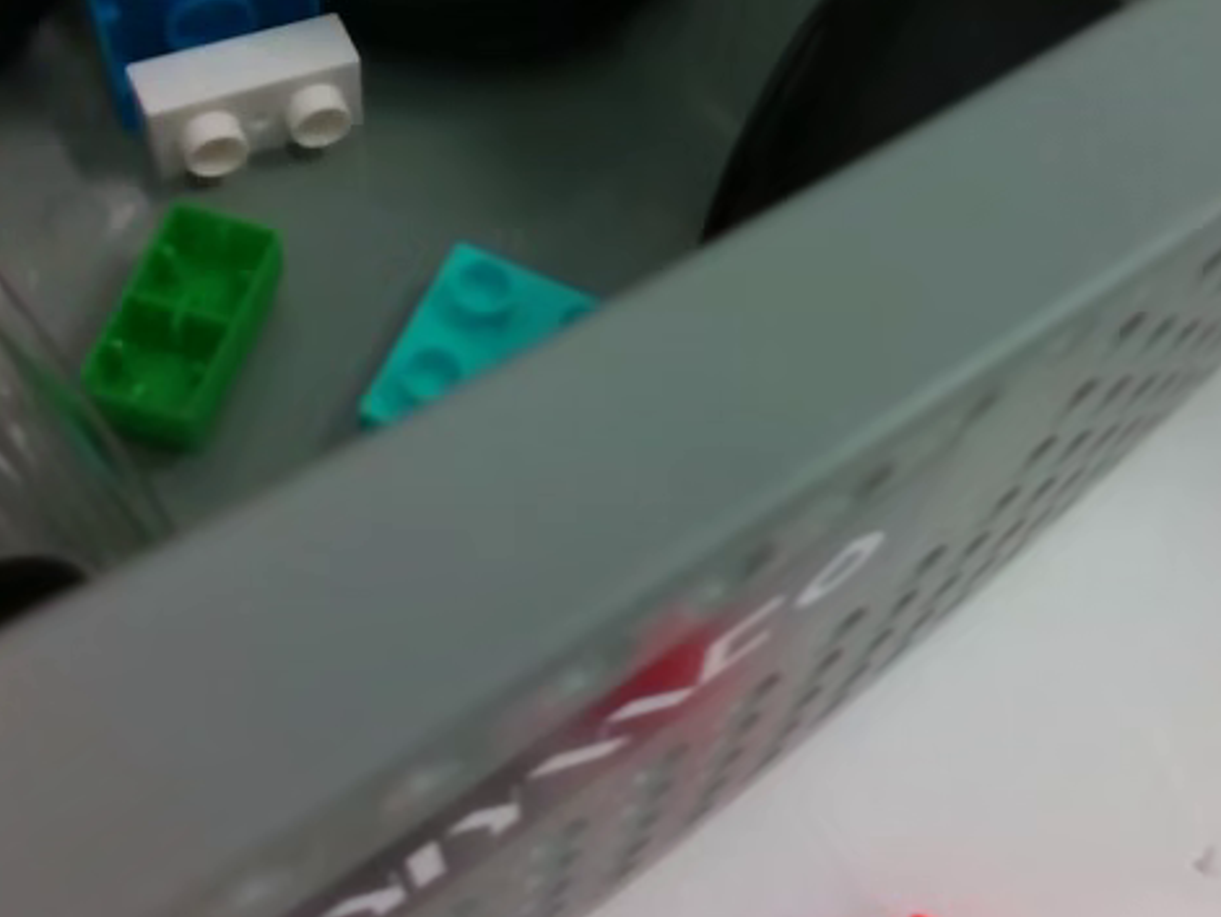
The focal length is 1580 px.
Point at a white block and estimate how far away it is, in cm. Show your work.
Location: (232, 100)
Edge pixels: (147, 128), (358, 72)
Apparent size = √((358 − 147)² + (128 − 72)²) = 218 px
Real size ≈ 3.1 cm
Distance from the camera = focal length × real size ÷ apparent size = 1580 × 3.1 ÷ 218 = 22.5 cm
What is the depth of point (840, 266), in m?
0.061
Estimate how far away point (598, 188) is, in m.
0.251
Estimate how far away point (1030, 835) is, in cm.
21.3
